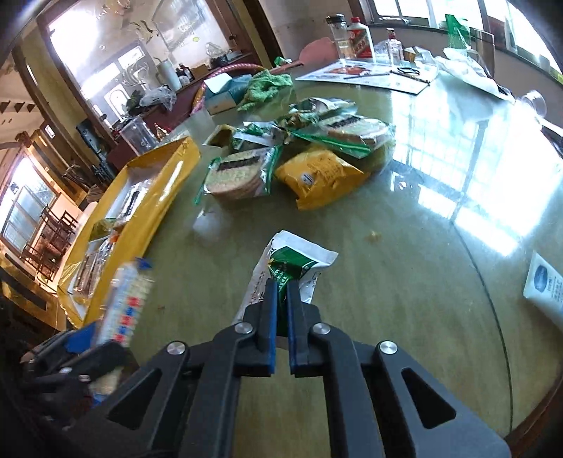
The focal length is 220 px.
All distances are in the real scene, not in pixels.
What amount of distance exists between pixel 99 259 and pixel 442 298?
412 mm

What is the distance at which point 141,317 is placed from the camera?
22.1 centimetres

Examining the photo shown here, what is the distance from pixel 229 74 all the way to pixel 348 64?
46.32 inches

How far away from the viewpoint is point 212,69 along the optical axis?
3.900 feet

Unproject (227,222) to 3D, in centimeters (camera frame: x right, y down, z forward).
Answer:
(-6.4, -1.3, 26.3)

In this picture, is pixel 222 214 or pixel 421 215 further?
pixel 222 214

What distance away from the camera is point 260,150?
9.66 inches

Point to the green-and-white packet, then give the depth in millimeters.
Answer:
(291, 260), 133 millimeters

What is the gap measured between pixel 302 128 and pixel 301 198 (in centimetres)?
9.3

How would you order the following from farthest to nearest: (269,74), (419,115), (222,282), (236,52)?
1. (236,52)
2. (269,74)
3. (419,115)
4. (222,282)

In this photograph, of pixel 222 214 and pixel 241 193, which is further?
pixel 222 214

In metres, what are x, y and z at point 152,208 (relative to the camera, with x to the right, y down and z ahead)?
(-0.161, -0.030, 0.240)

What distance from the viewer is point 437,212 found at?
0.173 m

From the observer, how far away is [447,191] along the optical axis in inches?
7.05

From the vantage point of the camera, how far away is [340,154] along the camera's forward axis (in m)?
0.196

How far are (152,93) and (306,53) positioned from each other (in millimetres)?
1087

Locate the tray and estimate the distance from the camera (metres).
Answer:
[154, 190], 0.240 metres

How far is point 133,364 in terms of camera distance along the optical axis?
0.178m

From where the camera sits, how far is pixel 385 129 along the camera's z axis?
0.654 ft
